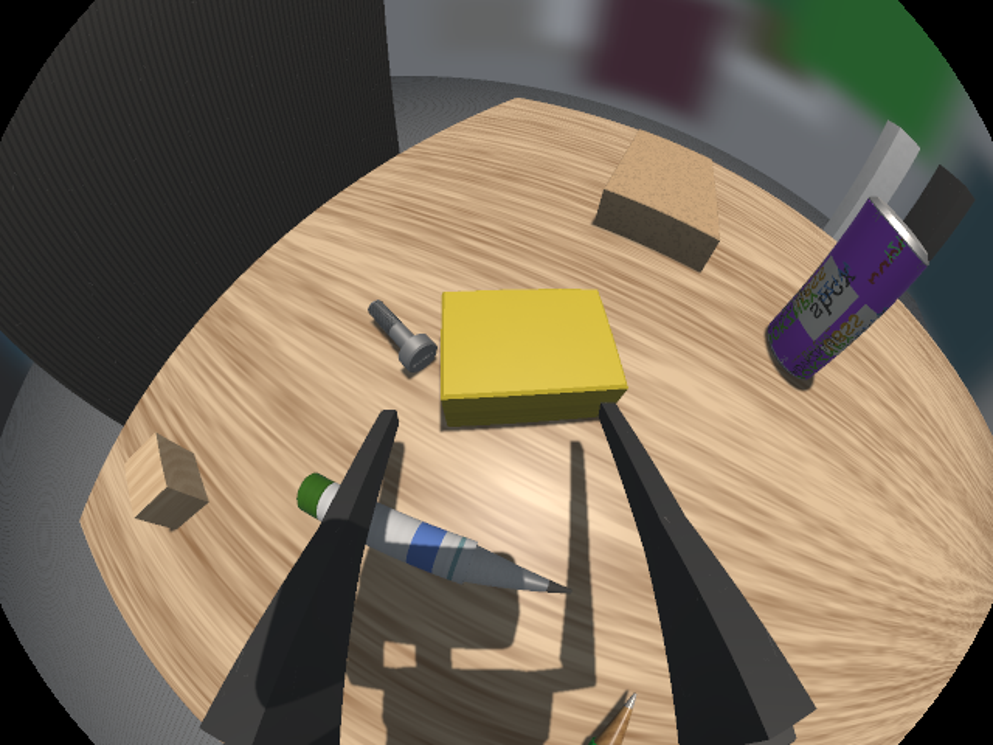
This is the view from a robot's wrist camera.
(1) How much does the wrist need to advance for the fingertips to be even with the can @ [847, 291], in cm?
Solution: 1.8 centimeters.
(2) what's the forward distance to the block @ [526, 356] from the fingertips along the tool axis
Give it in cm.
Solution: 2.2 centimeters.
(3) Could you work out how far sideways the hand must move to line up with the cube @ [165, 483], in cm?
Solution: 15.4 centimeters to the left.
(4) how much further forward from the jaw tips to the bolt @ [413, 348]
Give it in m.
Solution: 0.039 meters.
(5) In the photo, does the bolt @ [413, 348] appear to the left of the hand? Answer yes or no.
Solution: Yes.
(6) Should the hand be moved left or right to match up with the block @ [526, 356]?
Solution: Right.
